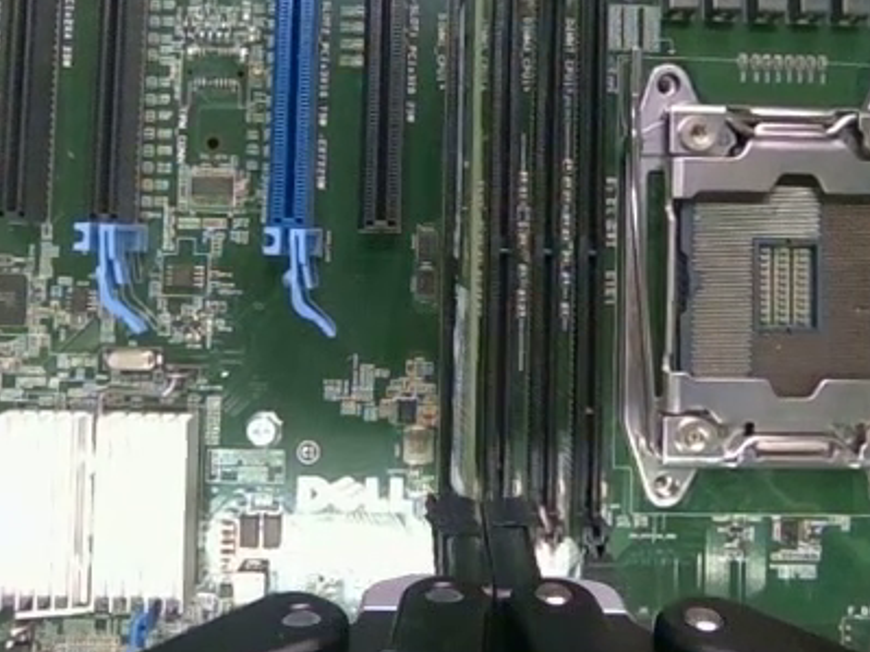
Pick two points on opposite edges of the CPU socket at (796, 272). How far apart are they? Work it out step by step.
Physical size ≈ 8.4 cm
Edge pixels: (795, 466), (798, 109)
Size in pixels = √((798 - 795)² + (466 - 109)²) = 357 px
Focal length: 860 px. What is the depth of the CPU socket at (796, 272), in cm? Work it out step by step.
Distance = focal length × physical size / size in pixels = 860 × 8.4 / 357 = 20.2 cm
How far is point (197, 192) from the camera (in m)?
0.202
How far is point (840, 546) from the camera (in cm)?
20.2
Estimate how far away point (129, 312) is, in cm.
18.5
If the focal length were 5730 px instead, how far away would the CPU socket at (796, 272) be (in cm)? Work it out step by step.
Distance = focal length × physical size / size in pixels = 5730 × 8.4 / 357 = 134.8 cm
